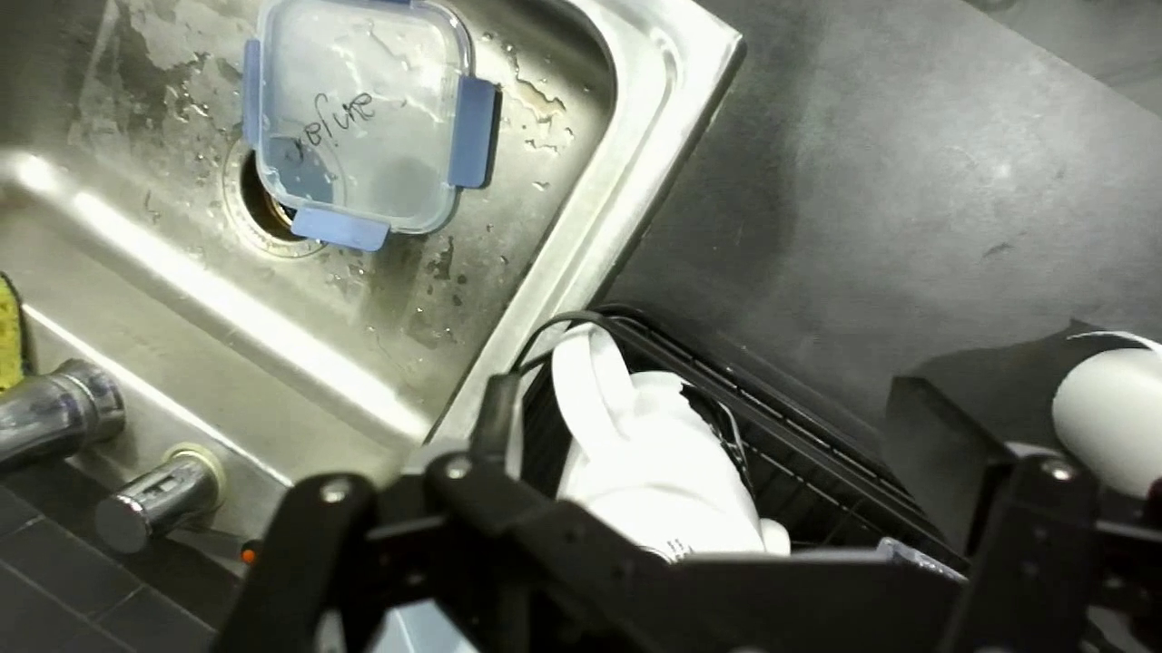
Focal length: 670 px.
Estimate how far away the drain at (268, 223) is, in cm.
55.8
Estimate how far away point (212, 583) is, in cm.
49.7
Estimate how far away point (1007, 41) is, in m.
0.320
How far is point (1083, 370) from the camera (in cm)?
34.3
